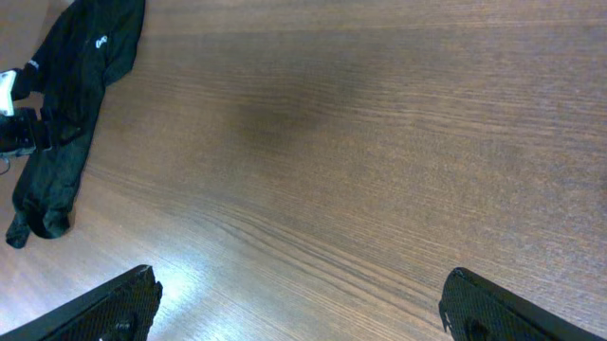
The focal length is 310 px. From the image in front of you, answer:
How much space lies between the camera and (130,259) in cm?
46.0

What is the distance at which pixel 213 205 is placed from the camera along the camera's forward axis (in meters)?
0.400

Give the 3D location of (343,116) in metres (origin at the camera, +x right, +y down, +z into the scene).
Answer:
(0.047, -0.057, 0.335)

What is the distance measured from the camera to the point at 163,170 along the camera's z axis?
46.1cm

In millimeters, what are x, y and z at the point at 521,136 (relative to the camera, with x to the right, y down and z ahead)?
(183, -27, 253)

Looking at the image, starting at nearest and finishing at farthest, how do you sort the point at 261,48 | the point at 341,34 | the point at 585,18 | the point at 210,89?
1. the point at 585,18
2. the point at 341,34
3. the point at 261,48
4. the point at 210,89

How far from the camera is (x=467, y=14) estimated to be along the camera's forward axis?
29.2 centimetres

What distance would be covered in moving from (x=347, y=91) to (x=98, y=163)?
473mm

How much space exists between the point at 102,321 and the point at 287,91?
0.335 meters

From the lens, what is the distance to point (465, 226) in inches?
10.26

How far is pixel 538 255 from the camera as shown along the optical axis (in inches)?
9.22

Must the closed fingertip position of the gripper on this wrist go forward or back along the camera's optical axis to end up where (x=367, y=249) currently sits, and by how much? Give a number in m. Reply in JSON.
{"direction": "forward", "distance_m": 0.202}

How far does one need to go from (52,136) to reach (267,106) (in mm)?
355

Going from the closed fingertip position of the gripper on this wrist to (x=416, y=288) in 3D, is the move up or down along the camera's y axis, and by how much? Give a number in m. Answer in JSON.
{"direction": "down", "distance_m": 0.070}

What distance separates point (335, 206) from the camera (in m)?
0.321

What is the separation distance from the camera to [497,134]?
26.2 cm

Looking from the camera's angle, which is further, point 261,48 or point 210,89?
point 210,89

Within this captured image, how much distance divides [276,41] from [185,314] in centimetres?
37.1

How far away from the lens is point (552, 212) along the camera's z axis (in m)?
0.235

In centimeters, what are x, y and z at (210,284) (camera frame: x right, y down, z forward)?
(-11.2, 14.3, 38.0)

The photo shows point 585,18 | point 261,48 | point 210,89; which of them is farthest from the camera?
point 210,89

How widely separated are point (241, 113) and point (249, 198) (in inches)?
4.55

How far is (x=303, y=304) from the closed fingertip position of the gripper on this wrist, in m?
0.246

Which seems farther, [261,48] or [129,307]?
[261,48]

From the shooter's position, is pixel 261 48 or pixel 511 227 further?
pixel 261 48

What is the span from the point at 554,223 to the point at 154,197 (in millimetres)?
472

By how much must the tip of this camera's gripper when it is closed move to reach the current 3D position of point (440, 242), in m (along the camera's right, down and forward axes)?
(0.122, 0.028, 0.173)
